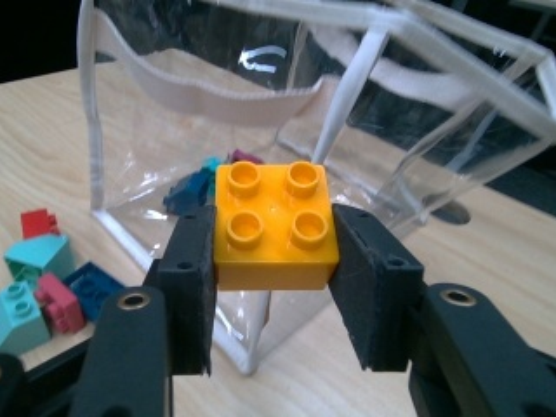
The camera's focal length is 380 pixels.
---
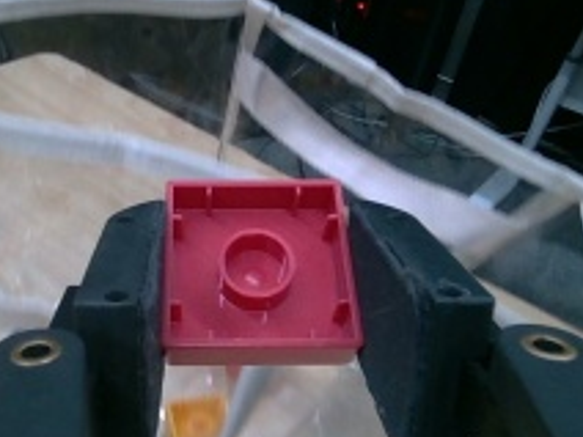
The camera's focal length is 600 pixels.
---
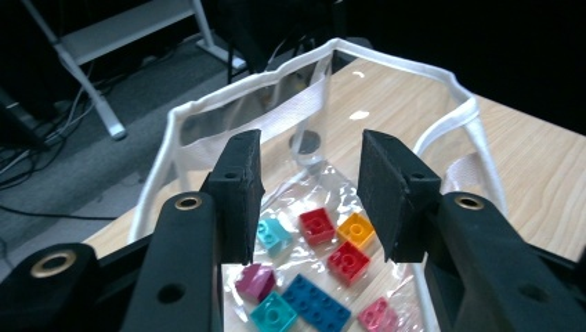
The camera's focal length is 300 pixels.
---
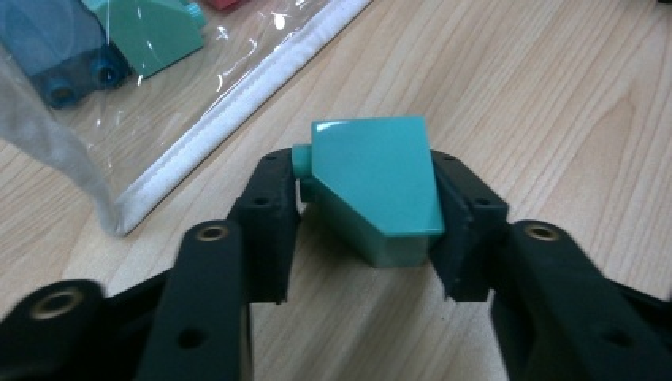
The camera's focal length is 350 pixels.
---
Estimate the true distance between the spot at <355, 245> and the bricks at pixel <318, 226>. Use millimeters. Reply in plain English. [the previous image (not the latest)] distance from the spot at <355, 245> to the bricks at pixel <318, 226> is roughly 45 mm
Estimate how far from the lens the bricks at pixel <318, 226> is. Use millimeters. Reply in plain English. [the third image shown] The bricks at pixel <318, 226> appear at a camera distance of 331 mm.
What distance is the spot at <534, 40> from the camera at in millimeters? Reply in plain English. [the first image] The spot at <534, 40> sits 1604 mm from the camera.
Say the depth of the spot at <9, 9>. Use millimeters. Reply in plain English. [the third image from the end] From the lens, the spot at <9, 9> is about 258 mm away.
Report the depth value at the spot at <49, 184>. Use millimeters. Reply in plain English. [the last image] The distance from the camera to the spot at <49, 184> comes out to 119 mm.
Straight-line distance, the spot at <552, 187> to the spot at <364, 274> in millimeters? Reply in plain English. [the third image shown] Measured point to point, the spot at <552, 187> and the spot at <364, 274> are 253 mm apart.
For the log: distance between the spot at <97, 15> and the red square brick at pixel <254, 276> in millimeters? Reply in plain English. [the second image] The Euclidean distance from the spot at <97, 15> to the red square brick at pixel <254, 276> measures 249 mm.
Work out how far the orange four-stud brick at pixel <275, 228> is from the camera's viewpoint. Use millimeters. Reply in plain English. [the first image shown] Judging by eye, the orange four-stud brick at pixel <275, 228> is 103 mm from the camera.
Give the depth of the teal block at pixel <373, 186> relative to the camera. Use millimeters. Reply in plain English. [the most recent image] The photo places the teal block at pixel <373, 186> at a depth of 78 mm.
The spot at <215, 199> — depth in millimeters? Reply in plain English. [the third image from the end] The photo places the spot at <215, 199> at a depth of 112 mm.
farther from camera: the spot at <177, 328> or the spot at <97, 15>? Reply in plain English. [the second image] Of the spot at <177, 328> and the spot at <97, 15>, the camera is farther from the spot at <97, 15>.
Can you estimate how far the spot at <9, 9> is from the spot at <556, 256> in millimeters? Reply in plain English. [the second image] The Euclidean distance from the spot at <556, 256> to the spot at <9, 9> measures 1661 mm.
